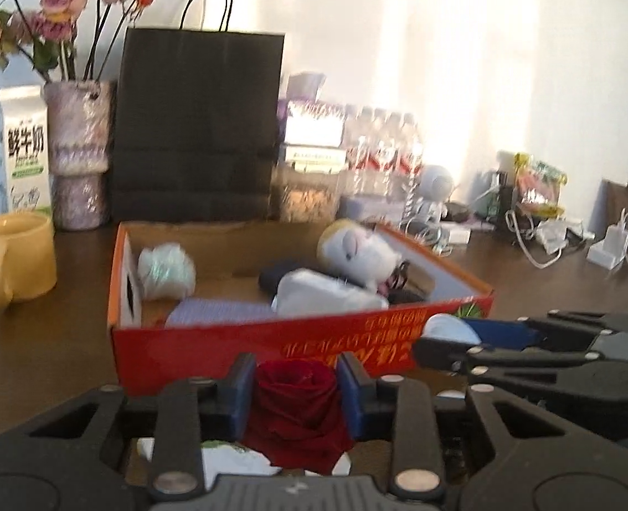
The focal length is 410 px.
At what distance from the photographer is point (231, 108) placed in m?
0.604

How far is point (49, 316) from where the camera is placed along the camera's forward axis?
0.359 meters

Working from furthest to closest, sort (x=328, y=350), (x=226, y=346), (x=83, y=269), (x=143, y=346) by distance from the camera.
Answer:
(x=83, y=269)
(x=328, y=350)
(x=226, y=346)
(x=143, y=346)

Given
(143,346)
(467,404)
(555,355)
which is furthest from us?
(143,346)

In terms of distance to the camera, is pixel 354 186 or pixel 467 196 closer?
pixel 354 186

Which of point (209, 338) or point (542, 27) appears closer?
point (209, 338)

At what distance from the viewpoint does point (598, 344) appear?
0.181 m

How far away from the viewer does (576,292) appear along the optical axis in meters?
0.602

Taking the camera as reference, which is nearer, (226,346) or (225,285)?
(226,346)

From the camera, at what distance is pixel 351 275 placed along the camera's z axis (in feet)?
1.349

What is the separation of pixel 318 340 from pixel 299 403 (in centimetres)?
16.8

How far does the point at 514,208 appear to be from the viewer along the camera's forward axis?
90.1cm

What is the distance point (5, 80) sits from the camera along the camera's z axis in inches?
21.71

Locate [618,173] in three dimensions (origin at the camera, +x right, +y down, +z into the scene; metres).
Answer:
(1.029, -0.276, 1.097)

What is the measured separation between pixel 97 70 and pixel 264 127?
1.004 feet

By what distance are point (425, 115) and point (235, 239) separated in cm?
55.7

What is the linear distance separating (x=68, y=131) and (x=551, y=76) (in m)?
1.101

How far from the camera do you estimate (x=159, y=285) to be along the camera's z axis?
0.395m

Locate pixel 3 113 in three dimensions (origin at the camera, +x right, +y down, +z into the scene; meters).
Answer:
(-0.434, -0.202, 0.437)

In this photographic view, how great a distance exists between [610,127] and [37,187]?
1472 mm

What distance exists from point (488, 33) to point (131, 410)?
1.010 meters

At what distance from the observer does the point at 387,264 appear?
1.302 ft

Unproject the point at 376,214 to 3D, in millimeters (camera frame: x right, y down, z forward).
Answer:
(111, -72, 722)
